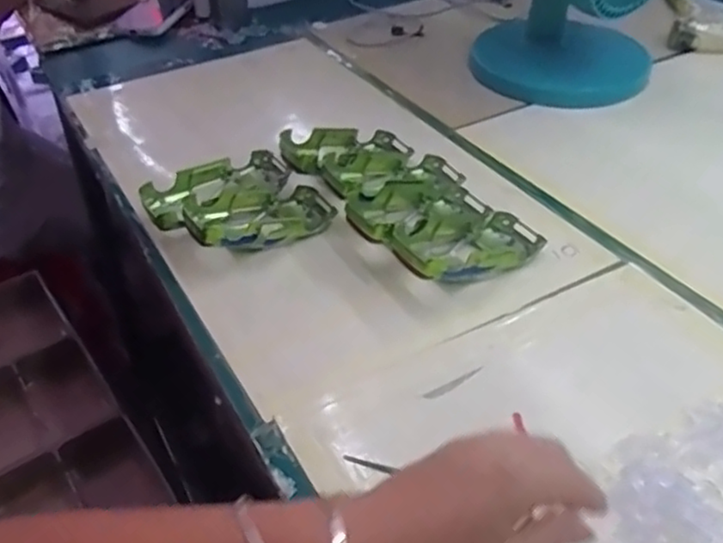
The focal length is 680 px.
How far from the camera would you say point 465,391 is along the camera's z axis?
468 millimetres

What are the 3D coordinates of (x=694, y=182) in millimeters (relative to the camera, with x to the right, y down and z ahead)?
(309, -84, 674)

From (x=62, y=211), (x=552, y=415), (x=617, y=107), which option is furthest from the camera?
(x=62, y=211)

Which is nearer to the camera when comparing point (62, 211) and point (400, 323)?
point (400, 323)

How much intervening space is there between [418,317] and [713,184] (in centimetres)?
33.8

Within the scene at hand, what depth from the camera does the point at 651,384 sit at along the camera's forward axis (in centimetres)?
47.4

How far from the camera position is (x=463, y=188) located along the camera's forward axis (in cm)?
62.1

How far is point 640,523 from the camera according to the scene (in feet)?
1.29

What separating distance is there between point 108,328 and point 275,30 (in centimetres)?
67.4

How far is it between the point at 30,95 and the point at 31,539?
7.200ft

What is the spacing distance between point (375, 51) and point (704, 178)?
15.77 inches

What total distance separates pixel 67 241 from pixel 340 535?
0.92 meters

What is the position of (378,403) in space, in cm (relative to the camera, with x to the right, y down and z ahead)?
(1.0, 8.7, 45.3)

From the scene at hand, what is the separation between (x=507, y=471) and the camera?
1.002 feet

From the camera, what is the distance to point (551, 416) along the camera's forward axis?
1.498 ft

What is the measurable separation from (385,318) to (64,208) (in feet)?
2.34

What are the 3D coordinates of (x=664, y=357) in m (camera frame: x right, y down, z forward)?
(0.205, 0.059, 0.489)

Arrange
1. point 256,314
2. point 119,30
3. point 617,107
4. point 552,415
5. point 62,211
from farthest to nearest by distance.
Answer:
1. point 62,211
2. point 119,30
3. point 617,107
4. point 256,314
5. point 552,415

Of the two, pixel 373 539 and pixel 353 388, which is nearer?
pixel 373 539

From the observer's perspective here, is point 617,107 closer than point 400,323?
No

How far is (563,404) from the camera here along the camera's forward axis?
1.520 ft

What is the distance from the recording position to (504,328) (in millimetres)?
512

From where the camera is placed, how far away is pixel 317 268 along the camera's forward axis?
0.55 meters
